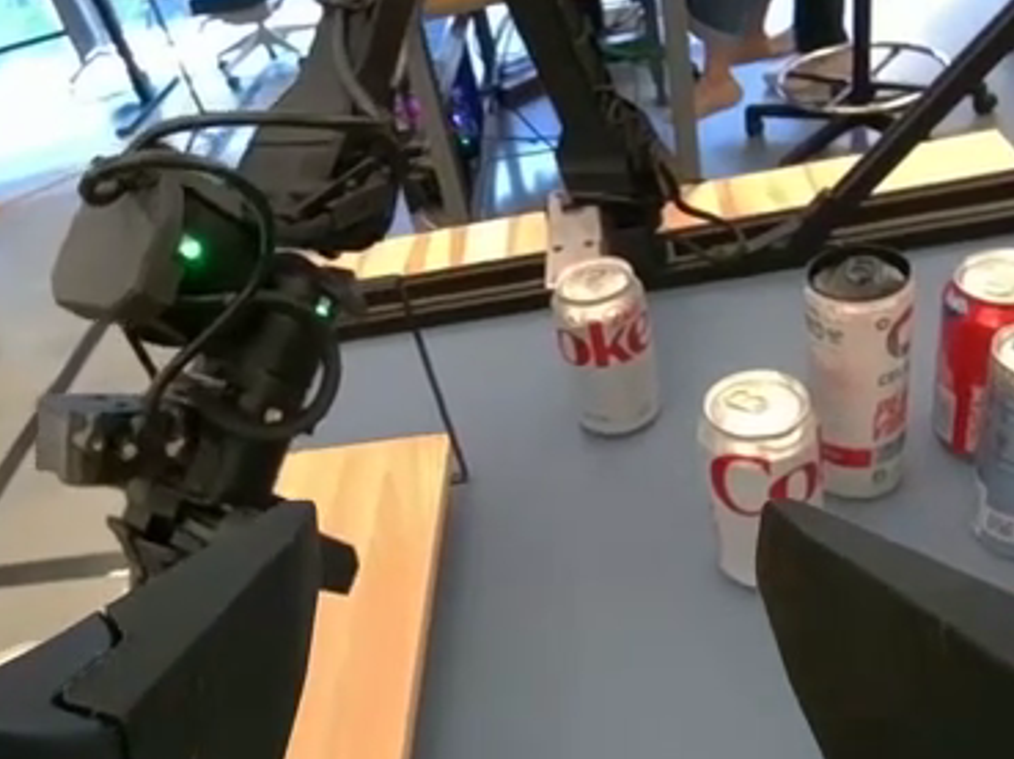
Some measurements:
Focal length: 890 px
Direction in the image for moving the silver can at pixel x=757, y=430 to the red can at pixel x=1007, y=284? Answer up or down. up
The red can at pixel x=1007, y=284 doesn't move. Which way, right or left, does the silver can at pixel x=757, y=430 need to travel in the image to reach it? right
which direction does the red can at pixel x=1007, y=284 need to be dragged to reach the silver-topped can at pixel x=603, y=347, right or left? left
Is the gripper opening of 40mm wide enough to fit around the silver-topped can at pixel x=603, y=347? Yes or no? no
